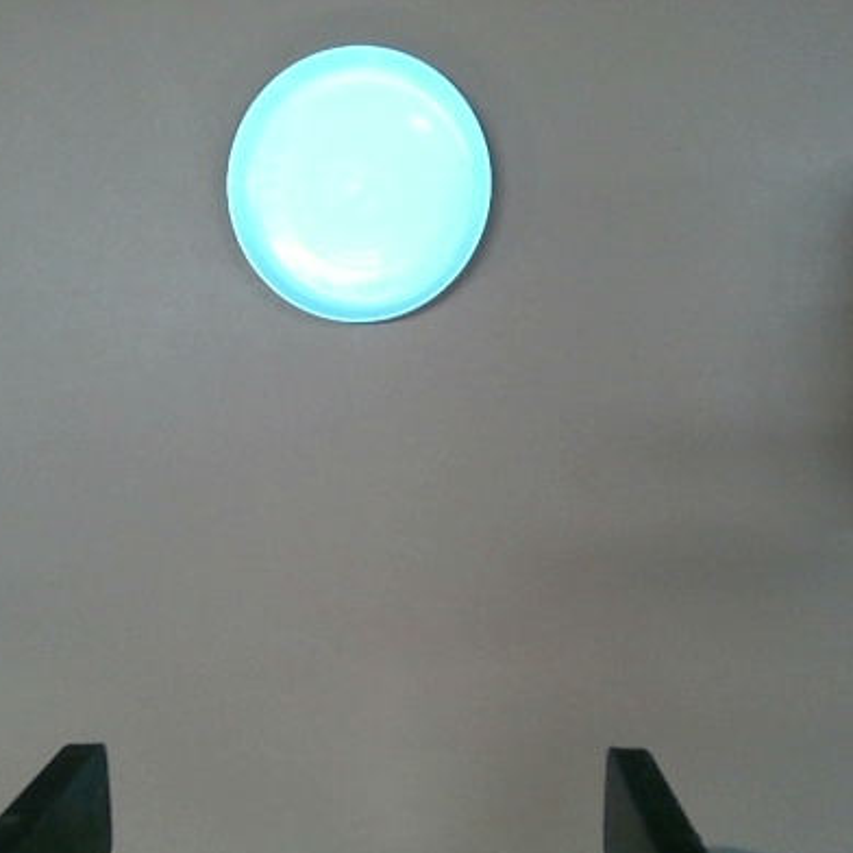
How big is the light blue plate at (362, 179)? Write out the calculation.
Real span: about 18.5 cm
Opposite edges: (359, 46), (359, 320)
Span in the image = 320 - 46 = 274 px
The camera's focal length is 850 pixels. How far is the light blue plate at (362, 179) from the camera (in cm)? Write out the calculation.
Distance from the camera = focal length * real span / span in the image = 850 * 18.5 / 274 = 57.4 cm
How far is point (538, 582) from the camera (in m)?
0.64
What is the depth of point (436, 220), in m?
0.59
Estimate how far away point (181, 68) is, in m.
0.60
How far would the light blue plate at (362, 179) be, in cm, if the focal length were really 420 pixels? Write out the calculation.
Distance from the camera = focal length * real span / span in the image = 420 * 18.5 / 274 = 28.4 cm
